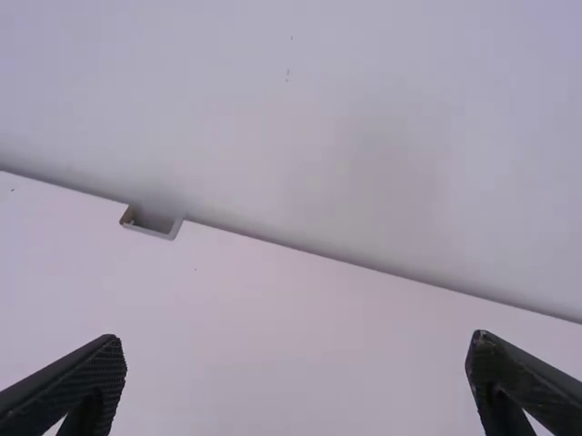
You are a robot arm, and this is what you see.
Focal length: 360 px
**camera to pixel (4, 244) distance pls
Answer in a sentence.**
Pixel (4, 244) sits 35.9 cm from the camera.

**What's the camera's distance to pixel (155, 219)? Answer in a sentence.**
In this image, the depth of pixel (155, 219) is roughly 44.5 cm.

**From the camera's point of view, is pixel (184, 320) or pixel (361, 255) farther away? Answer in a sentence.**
When pixel (361, 255) and pixel (184, 320) are compared by camera distance, the farther is pixel (361, 255).

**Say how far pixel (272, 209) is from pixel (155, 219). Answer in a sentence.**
In the real scene, pixel (272, 209) and pixel (155, 219) are separated by 15.4 cm, point to point.

